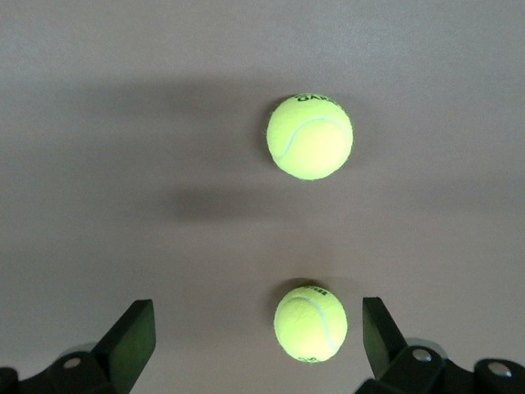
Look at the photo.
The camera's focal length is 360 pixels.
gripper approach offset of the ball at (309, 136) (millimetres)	100
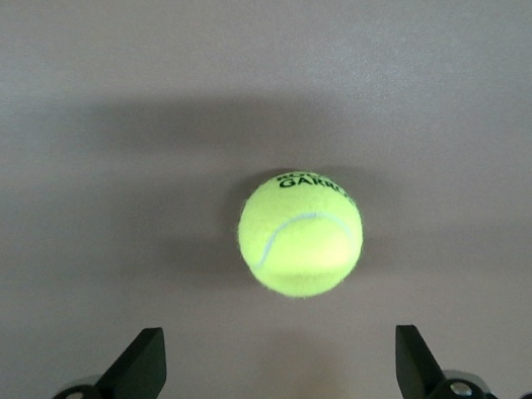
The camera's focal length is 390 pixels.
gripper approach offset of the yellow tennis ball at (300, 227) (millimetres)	33
